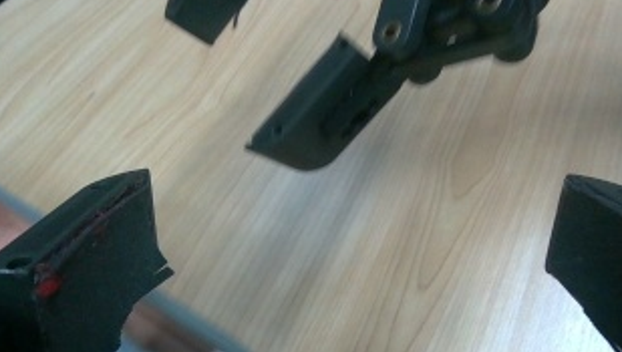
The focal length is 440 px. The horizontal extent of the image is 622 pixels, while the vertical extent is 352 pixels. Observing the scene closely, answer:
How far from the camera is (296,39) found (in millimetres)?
348

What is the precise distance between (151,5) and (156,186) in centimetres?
20.6

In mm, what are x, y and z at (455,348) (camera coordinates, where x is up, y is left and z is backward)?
(-83, -69, -208)

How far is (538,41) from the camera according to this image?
12.27 inches

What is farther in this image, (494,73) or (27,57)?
(27,57)

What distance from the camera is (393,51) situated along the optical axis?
4.20 inches

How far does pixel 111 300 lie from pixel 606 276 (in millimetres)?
89

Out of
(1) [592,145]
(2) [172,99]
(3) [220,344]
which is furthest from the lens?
(2) [172,99]

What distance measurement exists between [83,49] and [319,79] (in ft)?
1.130

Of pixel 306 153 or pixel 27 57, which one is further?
pixel 27 57

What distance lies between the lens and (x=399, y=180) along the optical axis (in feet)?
0.867

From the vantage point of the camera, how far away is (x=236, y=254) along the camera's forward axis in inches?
9.87

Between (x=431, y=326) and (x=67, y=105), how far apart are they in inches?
12.16

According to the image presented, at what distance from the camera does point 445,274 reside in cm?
22.9

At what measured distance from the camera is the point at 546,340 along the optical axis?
20.5 centimetres

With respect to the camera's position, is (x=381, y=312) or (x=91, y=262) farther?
(x=381, y=312)

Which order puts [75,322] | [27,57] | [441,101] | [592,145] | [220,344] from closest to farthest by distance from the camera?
1. [75,322]
2. [220,344]
3. [592,145]
4. [441,101]
5. [27,57]

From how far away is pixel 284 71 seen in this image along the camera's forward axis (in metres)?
0.329

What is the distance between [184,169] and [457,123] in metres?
0.182

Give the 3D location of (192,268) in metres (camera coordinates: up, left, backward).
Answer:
(-0.053, 0.068, -0.250)

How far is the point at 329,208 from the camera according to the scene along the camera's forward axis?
0.853 feet

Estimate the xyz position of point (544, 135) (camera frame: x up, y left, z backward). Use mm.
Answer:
(25, -144, -268)

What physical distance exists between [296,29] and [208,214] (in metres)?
0.175
